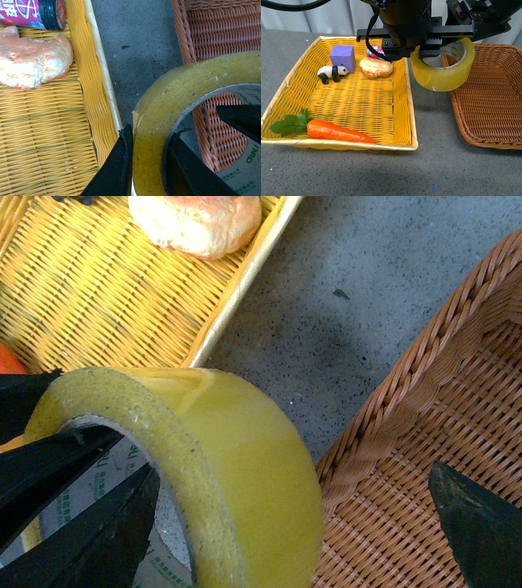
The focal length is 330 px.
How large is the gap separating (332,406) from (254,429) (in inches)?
6.19

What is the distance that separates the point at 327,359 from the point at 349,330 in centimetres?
2.7

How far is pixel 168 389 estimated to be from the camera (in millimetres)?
90

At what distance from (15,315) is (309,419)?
0.300m

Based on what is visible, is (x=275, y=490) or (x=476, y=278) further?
(x=476, y=278)

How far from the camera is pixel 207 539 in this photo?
0.077 meters

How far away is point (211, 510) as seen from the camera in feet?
0.253

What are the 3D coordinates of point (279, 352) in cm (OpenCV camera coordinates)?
(1.4, -3.4, 25.5)

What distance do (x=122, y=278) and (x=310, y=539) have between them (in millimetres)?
271

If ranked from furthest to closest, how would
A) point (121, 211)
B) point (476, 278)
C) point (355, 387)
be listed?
point (121, 211) > point (355, 387) > point (476, 278)

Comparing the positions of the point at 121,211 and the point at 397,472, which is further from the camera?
the point at 121,211

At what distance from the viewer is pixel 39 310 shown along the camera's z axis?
306mm

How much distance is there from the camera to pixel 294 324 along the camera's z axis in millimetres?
252

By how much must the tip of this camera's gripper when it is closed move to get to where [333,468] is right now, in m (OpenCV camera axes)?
(0.033, 0.019, 0.083)

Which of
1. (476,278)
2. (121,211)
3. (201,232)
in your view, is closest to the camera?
(476,278)

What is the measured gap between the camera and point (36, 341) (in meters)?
0.308

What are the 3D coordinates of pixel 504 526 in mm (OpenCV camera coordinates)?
(52, 28, 68)

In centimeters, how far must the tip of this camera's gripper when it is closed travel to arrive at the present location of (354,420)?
9.1

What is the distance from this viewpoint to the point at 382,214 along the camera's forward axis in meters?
0.236

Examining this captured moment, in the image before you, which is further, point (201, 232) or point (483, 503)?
point (201, 232)

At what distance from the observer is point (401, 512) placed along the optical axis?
221mm

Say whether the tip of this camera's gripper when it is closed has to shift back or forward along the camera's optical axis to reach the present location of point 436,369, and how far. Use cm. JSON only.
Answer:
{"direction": "forward", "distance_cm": 8.1}

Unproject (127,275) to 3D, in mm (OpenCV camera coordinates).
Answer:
(-117, -105, 281)

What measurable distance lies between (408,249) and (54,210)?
12.44 inches

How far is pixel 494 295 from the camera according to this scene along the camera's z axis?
166 millimetres

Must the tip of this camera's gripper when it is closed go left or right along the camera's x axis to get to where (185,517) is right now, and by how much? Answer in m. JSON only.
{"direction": "left", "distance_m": 0.026}

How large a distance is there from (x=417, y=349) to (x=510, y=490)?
0.121 m
